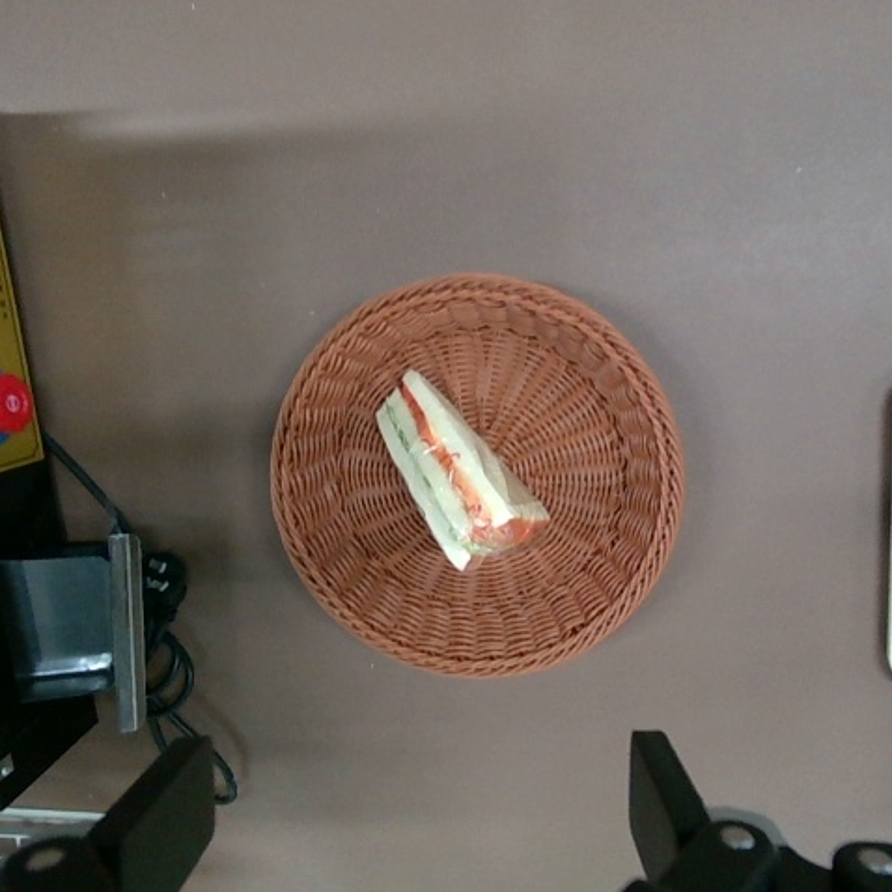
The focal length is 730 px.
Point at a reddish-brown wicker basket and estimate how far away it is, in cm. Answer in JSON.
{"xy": [560, 396], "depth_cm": 54.2}
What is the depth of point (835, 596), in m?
0.581
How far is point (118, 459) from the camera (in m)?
0.577
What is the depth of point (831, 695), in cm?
59.7
